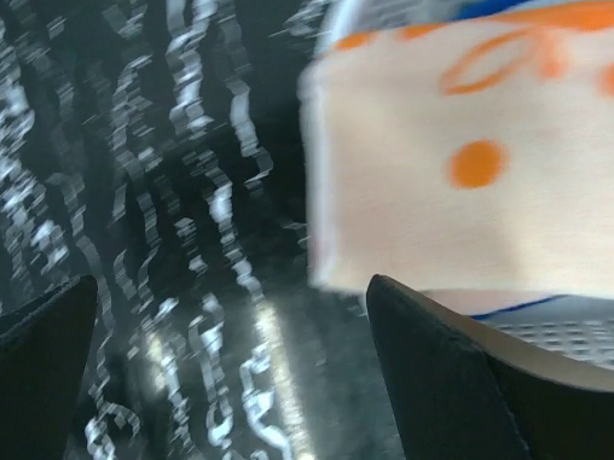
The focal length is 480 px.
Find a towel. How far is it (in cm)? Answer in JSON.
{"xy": [462, 139], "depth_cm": 21.7}
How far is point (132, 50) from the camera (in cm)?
41.2
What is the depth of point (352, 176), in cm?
22.4
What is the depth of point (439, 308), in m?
0.112
